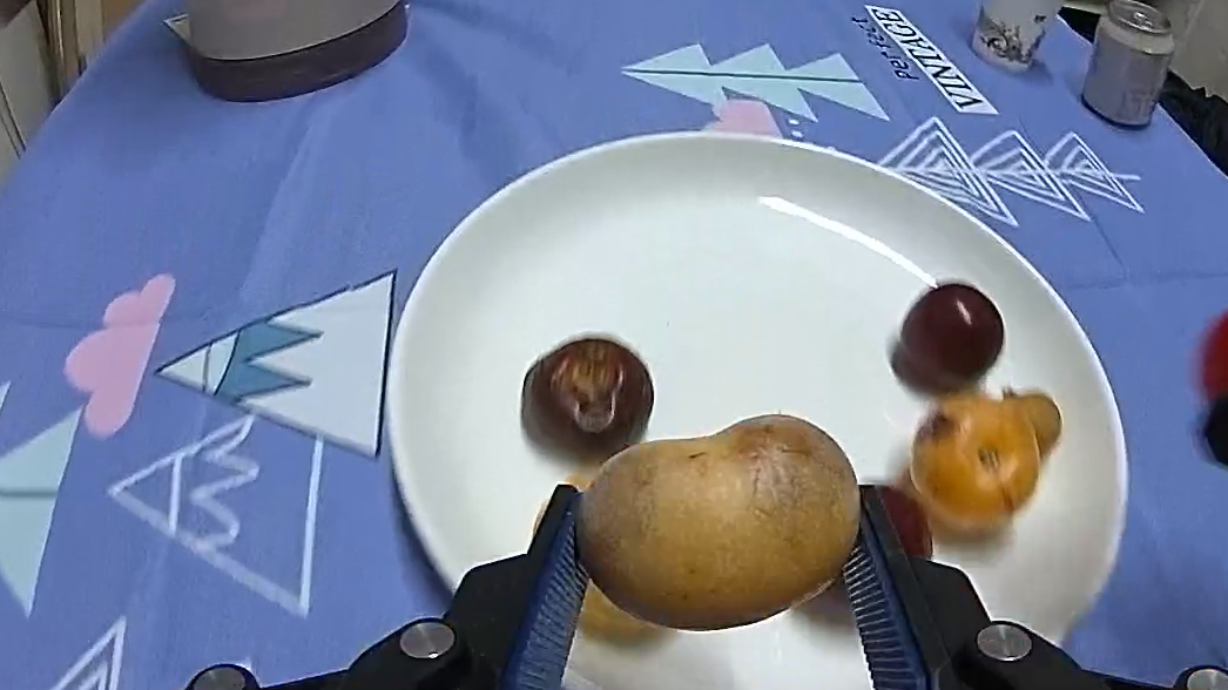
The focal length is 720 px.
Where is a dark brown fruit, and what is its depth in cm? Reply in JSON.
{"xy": [589, 398], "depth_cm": 22.1}
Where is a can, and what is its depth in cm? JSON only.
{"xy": [1127, 63], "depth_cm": 46.6}
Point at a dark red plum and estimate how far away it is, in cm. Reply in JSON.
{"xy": [953, 336], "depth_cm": 25.5}
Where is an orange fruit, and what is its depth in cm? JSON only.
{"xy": [980, 462], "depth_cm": 21.3}
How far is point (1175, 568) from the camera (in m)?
0.24
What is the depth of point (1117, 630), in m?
0.22
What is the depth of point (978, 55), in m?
0.54
